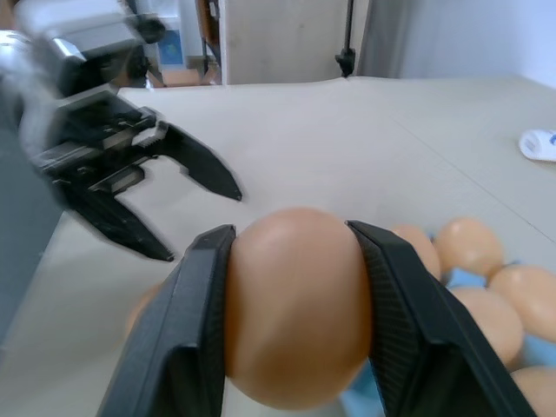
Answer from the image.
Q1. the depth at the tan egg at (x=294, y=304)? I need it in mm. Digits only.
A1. 71

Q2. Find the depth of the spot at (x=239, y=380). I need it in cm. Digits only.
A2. 7

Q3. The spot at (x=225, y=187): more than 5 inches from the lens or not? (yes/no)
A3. Yes

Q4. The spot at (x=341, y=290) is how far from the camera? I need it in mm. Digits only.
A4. 75

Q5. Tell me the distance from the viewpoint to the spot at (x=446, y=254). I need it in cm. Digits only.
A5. 22

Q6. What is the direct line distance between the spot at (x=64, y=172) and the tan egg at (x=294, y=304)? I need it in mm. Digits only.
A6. 150

